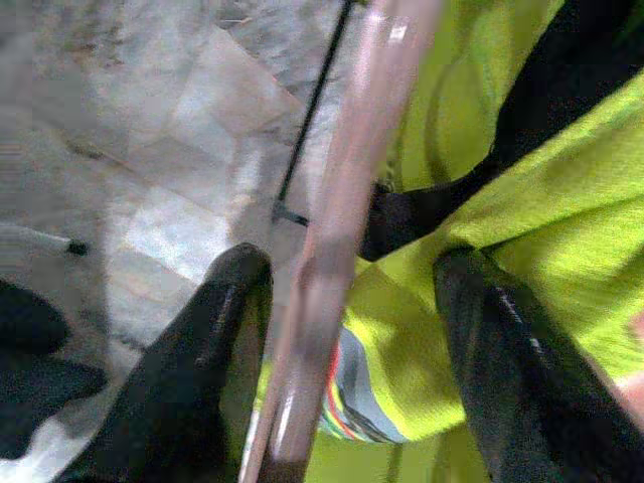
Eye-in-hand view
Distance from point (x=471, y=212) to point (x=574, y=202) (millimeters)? Estimated: 22 millimeters.
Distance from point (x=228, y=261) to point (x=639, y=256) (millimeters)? Estimated: 80 millimeters.
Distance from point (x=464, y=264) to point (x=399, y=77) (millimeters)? Estimated: 44 millimeters.
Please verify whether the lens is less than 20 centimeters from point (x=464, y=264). Yes
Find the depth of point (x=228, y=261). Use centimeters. 9.1 centimeters or so.
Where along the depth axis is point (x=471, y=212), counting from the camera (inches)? 3.7 inches from the camera.
